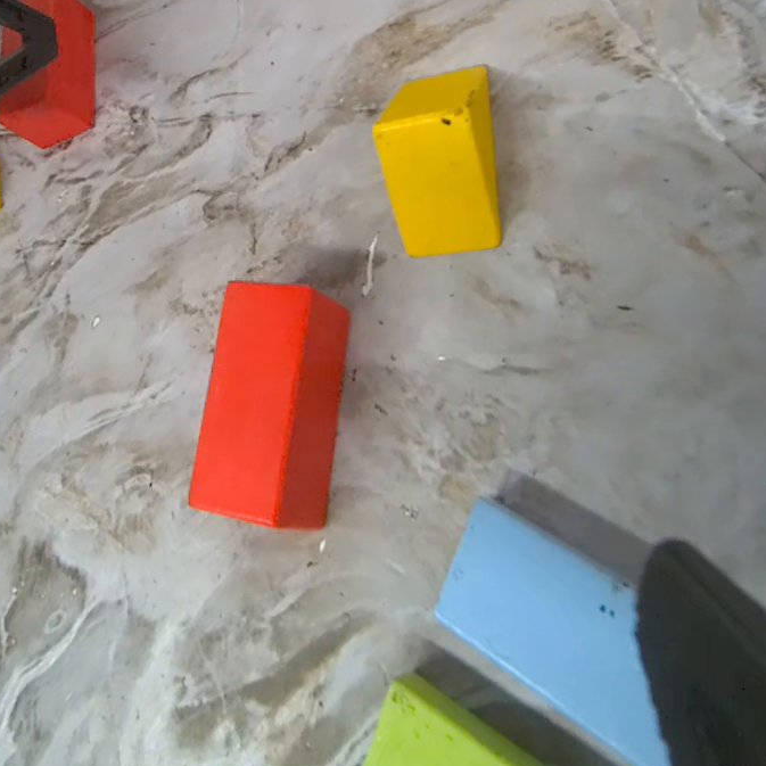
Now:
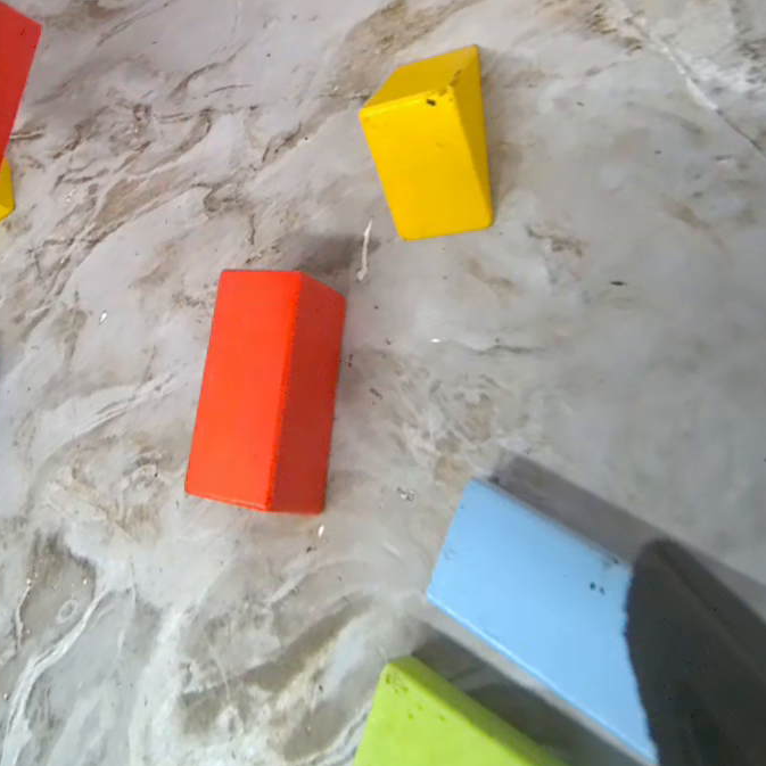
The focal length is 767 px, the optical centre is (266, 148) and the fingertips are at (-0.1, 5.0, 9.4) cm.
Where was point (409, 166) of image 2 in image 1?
[419, 183]
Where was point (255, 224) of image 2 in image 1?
[257, 234]
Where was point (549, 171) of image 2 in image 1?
[557, 194]
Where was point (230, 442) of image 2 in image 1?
[236, 455]
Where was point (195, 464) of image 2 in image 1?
[198, 477]
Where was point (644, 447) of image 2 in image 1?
[650, 472]
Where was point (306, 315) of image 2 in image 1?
[315, 330]
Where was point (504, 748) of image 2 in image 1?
out of view
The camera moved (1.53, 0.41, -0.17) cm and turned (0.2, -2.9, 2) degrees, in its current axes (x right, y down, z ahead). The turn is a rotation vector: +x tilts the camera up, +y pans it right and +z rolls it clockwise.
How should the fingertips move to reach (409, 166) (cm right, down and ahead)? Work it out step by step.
Same point in image 1: (419, 183)
Lens distortion: small
Without the rotation = (419, 183) rotated by (-0.2, 2.9, -2) degrees = (461, 180)
Parallax in x = 461 - 409 = 52 px
Pixels from centre = 461 - 266 = 195 px
Depth = (focal length * move right - pixels from centre * move ahead) / parallax = (767 * 1.53 - 195 * (-0.17)) / 52 = (1173.51 - (-33.15)) / 52 = 1206.66 / 52 = 23.2 cm
Right of the camera = (x - centre x) * depth / focal length = (409 - 266) * 23.2 / 767 = 4.3 cm
Down from the camera = (y - centre y) * depth / focal length = (166 - 148) * 23.2 / 767 = 0.5 cm
Offset = (right, down, depth) - fingertips = (4.3, 0.5, 23.2) - (-0.1, 5.0, 9.4) = (4.4, -4.5, 13.8) cm
Between the fingers? no
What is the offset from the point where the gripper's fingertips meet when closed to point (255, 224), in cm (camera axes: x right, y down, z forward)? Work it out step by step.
Same point in image 1: (257, 234)
Lens distortion: small
Without the rotation = (257, 234) rotated by (-0.2, 2.9, -2) degrees = (299, 236)
Parallax in x = 299 - 255 = 44 px
Pixels from centre = 299 - 266 = 33 px
Depth = (focal length * move right - pixels from centre * move ahead) / parallax = (767 * 1.53 - 33 * (-0.17)) / 44 = (1173.51 - (-5.61)) / 44 = 1179.12 / 44 = 26.8 cm
Right of the camera ~ -0.4 cm
Down from the camera ~ 2.5 cm
Offset = (right, down, depth) - fingertips = (-0.4, 2.5, 26.8) - (-0.1, 5.0, 9.4) = (-0.3, -2.5, 17.4) cm
Between the fingers? no
